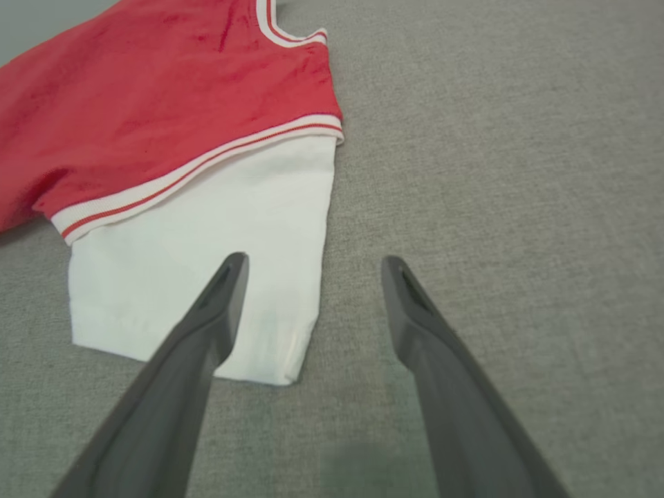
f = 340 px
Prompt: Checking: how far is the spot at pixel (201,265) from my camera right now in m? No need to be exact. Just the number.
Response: 0.15

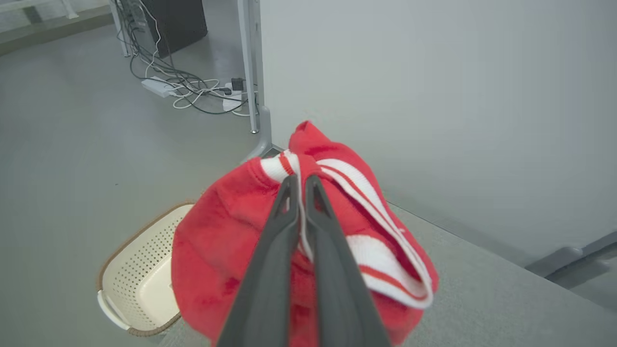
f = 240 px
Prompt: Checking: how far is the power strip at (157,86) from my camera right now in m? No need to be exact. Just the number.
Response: 1.24

